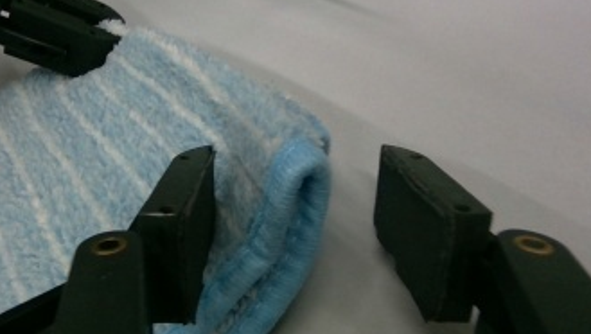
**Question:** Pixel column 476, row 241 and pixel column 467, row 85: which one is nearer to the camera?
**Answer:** Pixel column 476, row 241.

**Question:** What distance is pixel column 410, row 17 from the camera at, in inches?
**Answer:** Approximately 5.8 in.

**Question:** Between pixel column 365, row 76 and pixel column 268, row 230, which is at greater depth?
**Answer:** Pixel column 365, row 76.

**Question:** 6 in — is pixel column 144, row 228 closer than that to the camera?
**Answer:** Yes.

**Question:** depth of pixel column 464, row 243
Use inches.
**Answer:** Approximately 2.7 in.

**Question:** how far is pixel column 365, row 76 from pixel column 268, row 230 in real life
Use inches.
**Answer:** Approximately 3.1 in.

